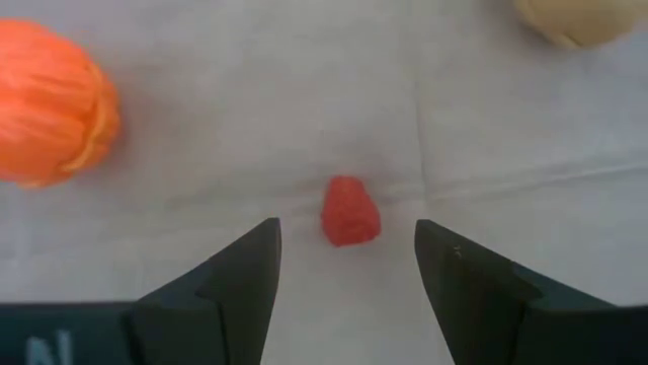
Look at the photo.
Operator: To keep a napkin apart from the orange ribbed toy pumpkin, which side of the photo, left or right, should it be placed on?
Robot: right
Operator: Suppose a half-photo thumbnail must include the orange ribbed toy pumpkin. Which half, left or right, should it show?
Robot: left
